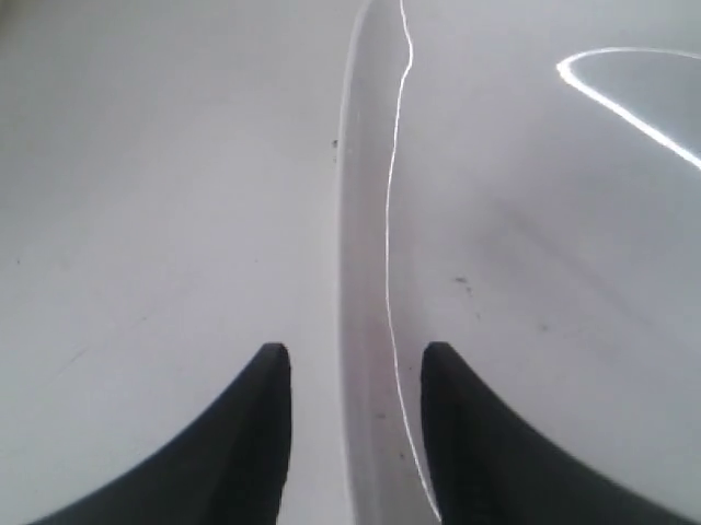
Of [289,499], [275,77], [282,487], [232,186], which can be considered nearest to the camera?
[282,487]

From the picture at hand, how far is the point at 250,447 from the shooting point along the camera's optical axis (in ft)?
0.26

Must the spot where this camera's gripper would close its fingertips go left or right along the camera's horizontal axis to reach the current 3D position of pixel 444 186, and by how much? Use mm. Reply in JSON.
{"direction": "right", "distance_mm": 34}

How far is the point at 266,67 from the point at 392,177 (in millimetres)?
72

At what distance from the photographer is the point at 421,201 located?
20.1 centimetres

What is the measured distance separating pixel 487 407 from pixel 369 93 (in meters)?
0.16

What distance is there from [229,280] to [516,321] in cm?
10.0

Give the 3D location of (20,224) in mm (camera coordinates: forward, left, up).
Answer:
(193, 116, 5)

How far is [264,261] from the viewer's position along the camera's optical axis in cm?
18.9

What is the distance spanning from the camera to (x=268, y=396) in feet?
0.30

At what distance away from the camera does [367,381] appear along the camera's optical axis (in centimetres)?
17.5

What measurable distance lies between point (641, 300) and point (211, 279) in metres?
0.15

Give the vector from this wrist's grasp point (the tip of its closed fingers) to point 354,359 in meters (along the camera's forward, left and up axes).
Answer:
(0.058, 0.000, -0.008)

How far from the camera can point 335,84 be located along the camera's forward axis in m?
0.22

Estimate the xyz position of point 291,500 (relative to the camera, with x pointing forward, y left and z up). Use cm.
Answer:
(16.2, 1.7, -7.8)

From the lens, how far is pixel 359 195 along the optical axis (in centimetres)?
20.1

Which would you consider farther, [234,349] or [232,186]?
[232,186]

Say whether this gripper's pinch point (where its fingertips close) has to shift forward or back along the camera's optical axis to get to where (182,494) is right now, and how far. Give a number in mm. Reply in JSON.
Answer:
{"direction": "back", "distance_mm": 55}

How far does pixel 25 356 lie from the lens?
0.578ft

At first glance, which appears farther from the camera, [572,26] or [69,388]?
[572,26]

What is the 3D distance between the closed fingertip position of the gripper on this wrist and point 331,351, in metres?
0.06

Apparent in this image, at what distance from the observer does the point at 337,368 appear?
176mm

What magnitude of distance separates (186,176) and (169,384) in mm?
75

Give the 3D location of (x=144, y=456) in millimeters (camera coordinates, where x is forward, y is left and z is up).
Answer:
(165, 62, -66)

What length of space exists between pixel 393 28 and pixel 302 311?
0.13 metres

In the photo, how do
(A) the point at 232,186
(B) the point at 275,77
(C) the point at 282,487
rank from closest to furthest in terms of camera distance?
(C) the point at 282,487
(A) the point at 232,186
(B) the point at 275,77
